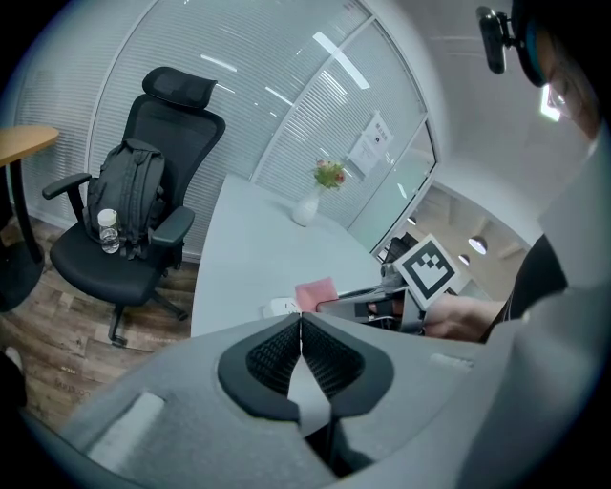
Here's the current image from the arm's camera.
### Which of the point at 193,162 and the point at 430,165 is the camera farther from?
the point at 430,165

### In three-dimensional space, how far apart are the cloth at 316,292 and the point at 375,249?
roughly 81.5 inches

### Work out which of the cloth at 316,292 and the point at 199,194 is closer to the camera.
the cloth at 316,292

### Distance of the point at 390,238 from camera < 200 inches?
yes

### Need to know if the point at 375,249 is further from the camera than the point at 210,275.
yes

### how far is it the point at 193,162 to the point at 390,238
roughly 93.9 inches

